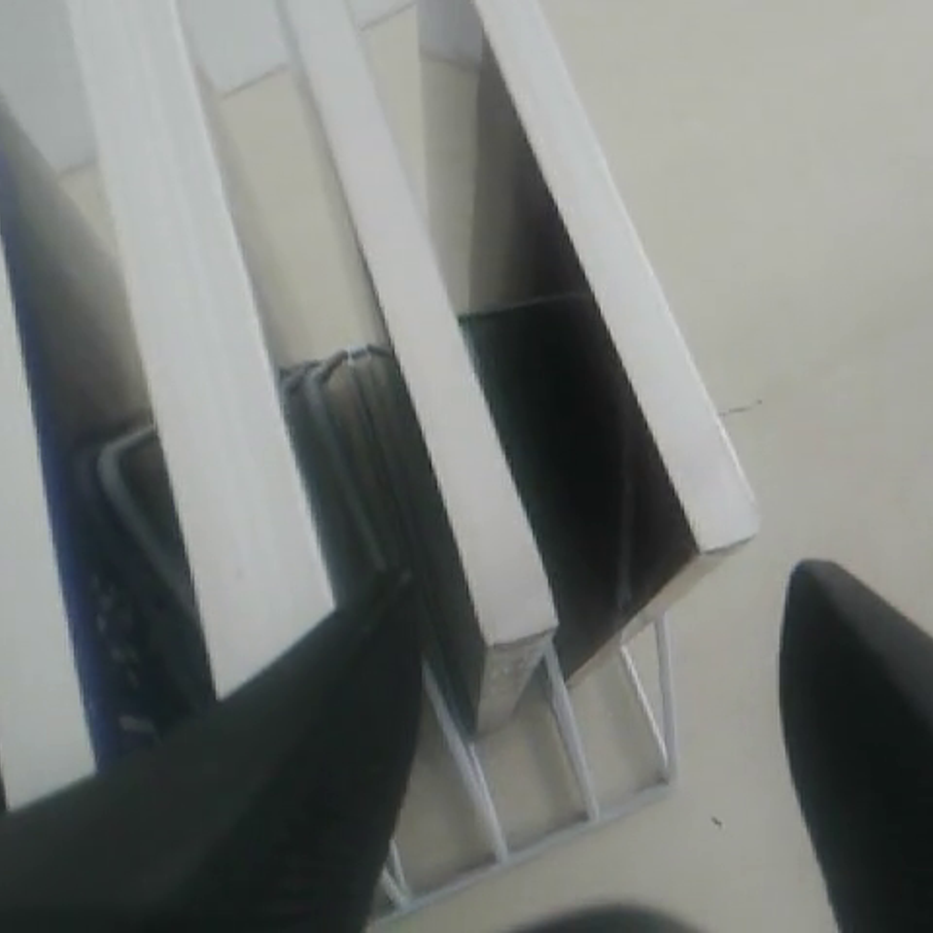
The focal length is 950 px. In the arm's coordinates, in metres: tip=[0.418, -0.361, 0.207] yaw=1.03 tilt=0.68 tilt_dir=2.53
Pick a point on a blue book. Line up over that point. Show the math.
Blue book: pixel (67, 564)
Going straight down, the gripper lands at: (570, 715)
Error right in the image ≈ -0.077 m
Error up in the image ≈ 0.016 m
Image right, in the arm's axes = (cos(yaw), sin(yaw)) = (cos(1.03), sin(1.03)) = (0.515, 0.857)
Image up, in the arm's axes = (-sin(yaw), cos(yaw)) = (-0.857, 0.515)
Move = error right × image right + error up × image up = -0.077 × (0.515, 0.857) + 0.016 × (-0.857, 0.515) = (-0.053, -0.058) m
Goal = tip + move = (0.418, -0.361) + (-0.053, -0.058) = (0.365, -0.419) m
Length of the move = √((-0.053)² + (-0.058)²) = 0.079 m
Lined up before moving (within 0.02 m)? 0.079 ≥ 0.02, so no
